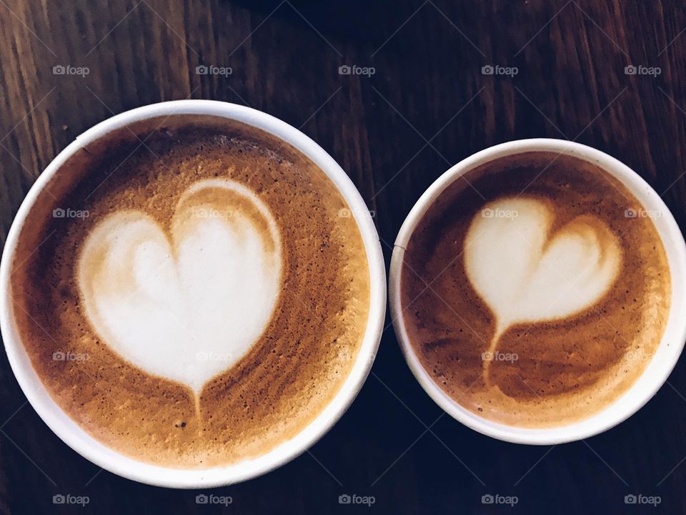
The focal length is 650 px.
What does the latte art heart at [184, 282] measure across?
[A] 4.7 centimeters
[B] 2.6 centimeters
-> [A]
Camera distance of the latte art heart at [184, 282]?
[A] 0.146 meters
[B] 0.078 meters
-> [A]
